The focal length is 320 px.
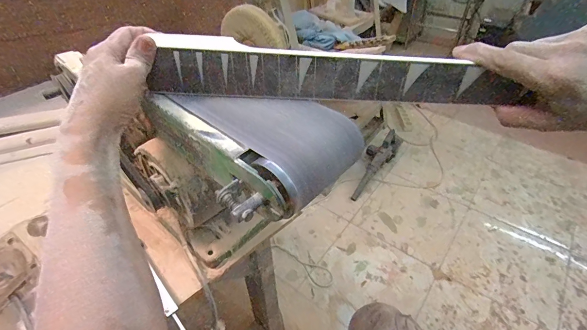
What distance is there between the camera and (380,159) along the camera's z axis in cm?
165.1

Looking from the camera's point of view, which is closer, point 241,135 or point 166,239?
point 241,135

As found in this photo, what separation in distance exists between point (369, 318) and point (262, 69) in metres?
0.512

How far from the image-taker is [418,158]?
1707 mm

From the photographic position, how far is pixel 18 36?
0.940 meters

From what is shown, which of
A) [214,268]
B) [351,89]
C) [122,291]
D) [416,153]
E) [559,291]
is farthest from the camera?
[416,153]

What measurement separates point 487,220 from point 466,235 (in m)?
0.158

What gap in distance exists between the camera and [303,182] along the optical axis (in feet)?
0.934

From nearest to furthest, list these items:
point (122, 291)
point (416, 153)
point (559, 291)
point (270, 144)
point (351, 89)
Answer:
1. point (122, 291)
2. point (270, 144)
3. point (351, 89)
4. point (559, 291)
5. point (416, 153)

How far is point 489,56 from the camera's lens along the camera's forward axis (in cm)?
29.5

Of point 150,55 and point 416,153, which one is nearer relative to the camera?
point 150,55

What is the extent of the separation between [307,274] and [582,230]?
119.9 centimetres

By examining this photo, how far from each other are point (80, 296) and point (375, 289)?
1.158 m

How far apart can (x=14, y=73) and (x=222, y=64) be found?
3.156 feet

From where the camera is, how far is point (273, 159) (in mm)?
288

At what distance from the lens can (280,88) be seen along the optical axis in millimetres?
353

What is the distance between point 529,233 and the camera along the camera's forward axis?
1377 millimetres

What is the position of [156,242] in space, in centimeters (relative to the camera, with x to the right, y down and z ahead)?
(-23.1, 13.0, 54.1)

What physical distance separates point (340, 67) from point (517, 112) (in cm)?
18.3

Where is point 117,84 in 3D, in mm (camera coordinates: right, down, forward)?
(-163, -75, 301)

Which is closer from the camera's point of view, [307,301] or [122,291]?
[122,291]

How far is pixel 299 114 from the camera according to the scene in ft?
1.119

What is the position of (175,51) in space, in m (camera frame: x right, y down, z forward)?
(-0.123, -0.119, 0.337)
